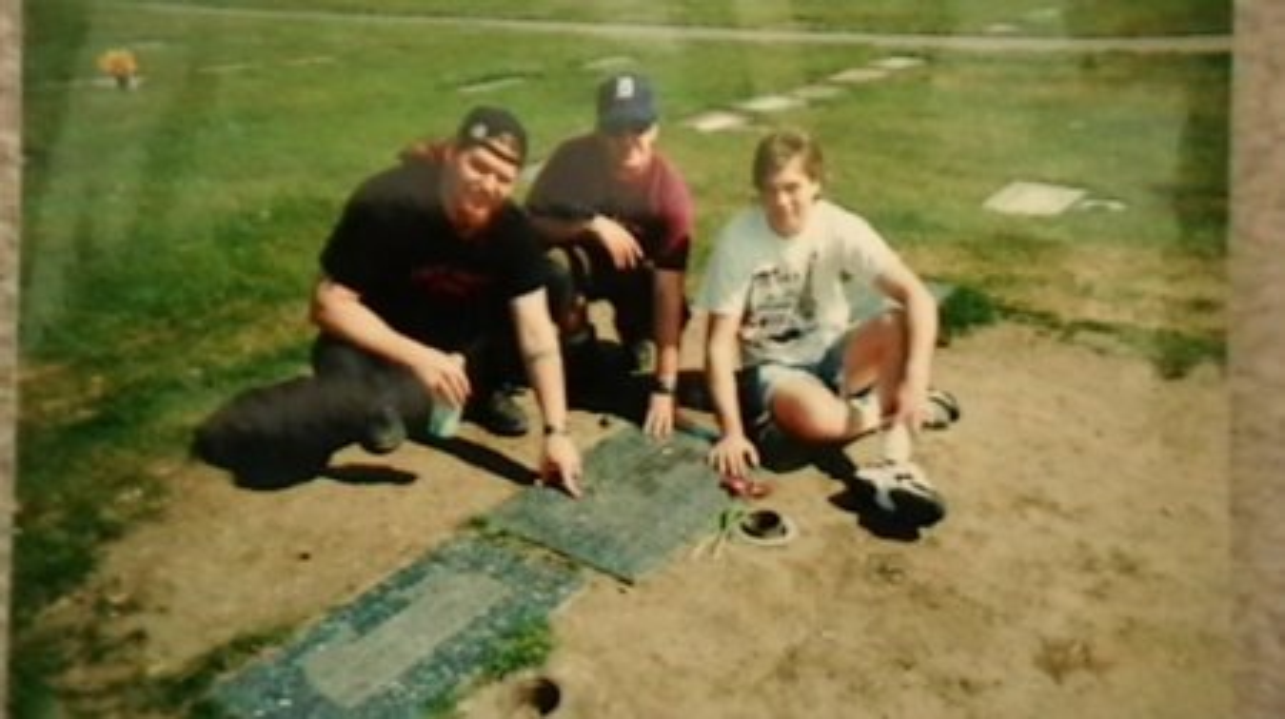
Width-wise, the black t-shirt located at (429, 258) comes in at 1.7 feet.
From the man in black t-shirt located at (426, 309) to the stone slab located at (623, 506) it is 2.3 feet.
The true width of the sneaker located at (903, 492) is 0.4 feet.
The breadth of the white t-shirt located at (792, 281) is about 1.6 feet.
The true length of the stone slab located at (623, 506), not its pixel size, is 1.9 feet.
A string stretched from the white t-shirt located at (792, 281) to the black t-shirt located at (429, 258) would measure 3.0 feet.
